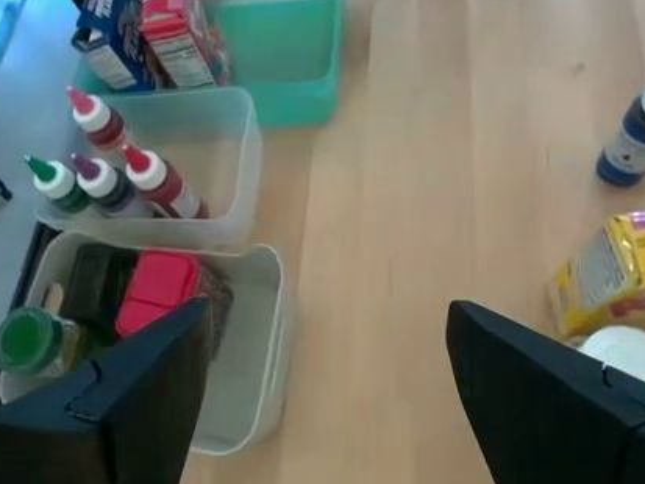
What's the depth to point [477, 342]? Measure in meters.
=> 0.095m
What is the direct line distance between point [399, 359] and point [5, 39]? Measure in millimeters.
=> 2280mm
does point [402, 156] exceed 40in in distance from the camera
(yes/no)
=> no
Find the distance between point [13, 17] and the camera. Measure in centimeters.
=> 201.4cm
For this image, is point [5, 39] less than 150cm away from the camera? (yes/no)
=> no
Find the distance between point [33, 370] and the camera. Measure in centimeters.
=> 31.3cm
